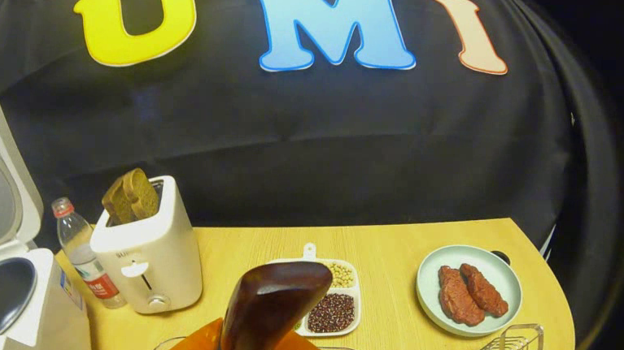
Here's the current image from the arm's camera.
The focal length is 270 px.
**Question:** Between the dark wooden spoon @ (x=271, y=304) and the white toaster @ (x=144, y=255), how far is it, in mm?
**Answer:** 267 mm.

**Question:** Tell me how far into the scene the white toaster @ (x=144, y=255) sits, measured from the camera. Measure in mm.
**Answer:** 247 mm.

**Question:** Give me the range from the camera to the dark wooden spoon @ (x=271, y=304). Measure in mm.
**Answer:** 64 mm.

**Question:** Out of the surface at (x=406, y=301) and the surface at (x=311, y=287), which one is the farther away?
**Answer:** The surface at (x=406, y=301).

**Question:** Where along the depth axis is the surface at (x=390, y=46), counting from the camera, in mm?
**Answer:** 526 mm.

